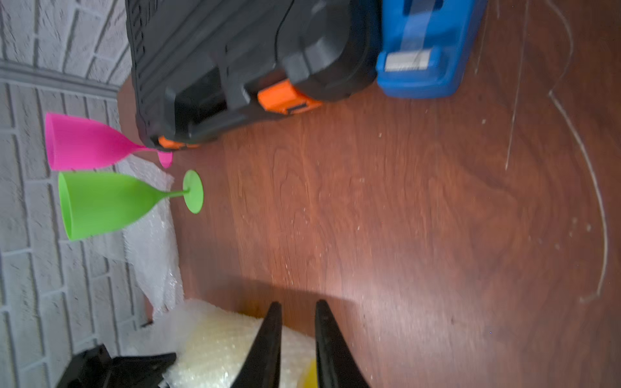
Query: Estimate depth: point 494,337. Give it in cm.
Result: 14.9 cm
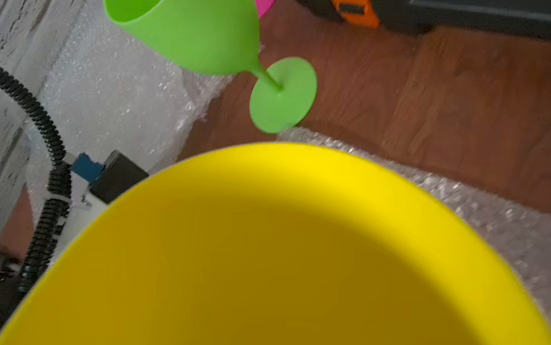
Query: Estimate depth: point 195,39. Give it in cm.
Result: 23.8 cm
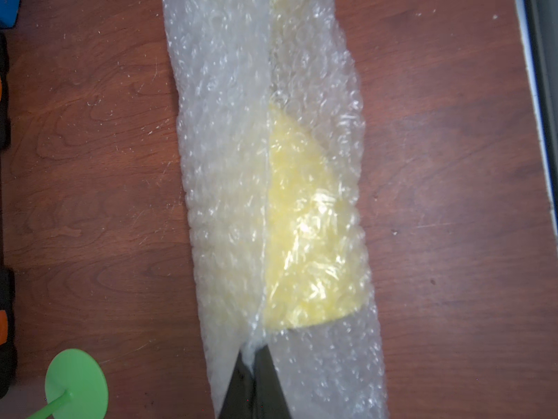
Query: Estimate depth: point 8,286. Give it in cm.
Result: 21.0 cm
